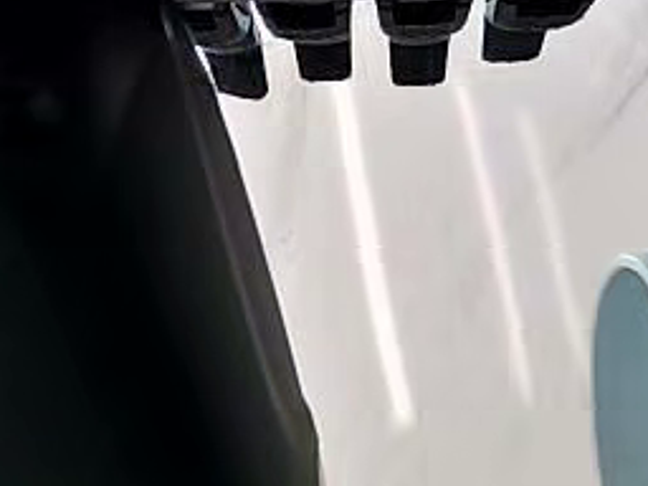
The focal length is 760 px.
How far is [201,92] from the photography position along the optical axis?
6.9 cm

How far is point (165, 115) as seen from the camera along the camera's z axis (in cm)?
6.1

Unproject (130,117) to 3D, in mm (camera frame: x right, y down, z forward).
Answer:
(-14, -9, 57)

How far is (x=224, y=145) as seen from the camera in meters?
0.076

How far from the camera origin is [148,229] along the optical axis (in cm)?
5.9

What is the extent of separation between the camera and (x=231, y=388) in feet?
0.220

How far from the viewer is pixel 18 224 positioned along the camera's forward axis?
0.053m

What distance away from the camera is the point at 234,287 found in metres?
0.068

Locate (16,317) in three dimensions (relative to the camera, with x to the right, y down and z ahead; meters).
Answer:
(-0.021, 0.005, 0.054)

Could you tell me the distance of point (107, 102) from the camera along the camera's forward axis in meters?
0.055

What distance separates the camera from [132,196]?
0.187ft
